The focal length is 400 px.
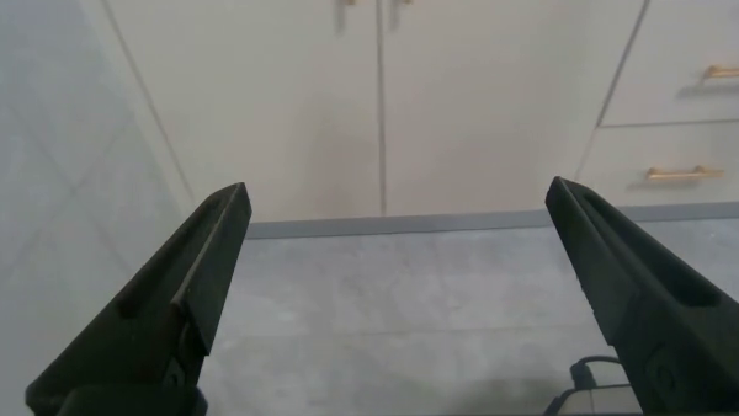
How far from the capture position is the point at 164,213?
83.1 centimetres

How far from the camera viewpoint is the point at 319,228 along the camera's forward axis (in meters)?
1.026

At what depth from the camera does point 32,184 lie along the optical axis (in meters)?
0.547

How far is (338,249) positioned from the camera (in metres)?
1.009

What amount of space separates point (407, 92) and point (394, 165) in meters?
0.164

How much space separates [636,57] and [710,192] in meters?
0.446

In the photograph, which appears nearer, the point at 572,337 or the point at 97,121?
the point at 97,121

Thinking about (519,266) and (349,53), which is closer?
(349,53)

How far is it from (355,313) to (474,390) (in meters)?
0.288

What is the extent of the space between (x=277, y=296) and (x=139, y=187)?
0.365 meters

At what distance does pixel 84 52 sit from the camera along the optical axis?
628 mm

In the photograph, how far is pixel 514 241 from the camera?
1009 mm

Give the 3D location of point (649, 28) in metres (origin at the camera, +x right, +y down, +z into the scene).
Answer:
(0.457, -0.292, 0.643)

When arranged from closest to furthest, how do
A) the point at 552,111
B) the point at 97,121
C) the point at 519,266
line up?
1. the point at 97,121
2. the point at 552,111
3. the point at 519,266

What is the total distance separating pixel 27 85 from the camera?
54.1cm

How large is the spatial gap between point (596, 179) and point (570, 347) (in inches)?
14.23

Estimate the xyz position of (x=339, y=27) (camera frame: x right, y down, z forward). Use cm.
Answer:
(-4.8, -28.5, 63.2)

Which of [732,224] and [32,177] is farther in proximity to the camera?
[732,224]

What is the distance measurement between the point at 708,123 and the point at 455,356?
2.213ft

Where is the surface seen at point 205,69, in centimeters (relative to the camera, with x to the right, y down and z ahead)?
(-27.8, -23.4, 67.2)

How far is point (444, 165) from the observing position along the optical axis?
82.9 centimetres

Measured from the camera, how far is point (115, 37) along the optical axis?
63.5cm

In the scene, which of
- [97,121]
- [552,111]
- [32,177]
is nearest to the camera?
[32,177]
